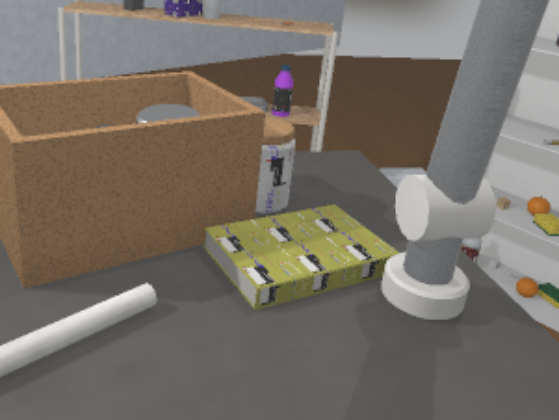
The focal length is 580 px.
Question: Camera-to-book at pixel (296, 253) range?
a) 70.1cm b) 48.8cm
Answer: a

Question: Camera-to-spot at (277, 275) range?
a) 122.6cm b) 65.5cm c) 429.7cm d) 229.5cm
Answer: b

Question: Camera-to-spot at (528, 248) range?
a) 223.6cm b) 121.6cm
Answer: a

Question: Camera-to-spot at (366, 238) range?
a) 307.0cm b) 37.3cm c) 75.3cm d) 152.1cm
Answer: c

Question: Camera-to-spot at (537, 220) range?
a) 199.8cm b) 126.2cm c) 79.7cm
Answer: a

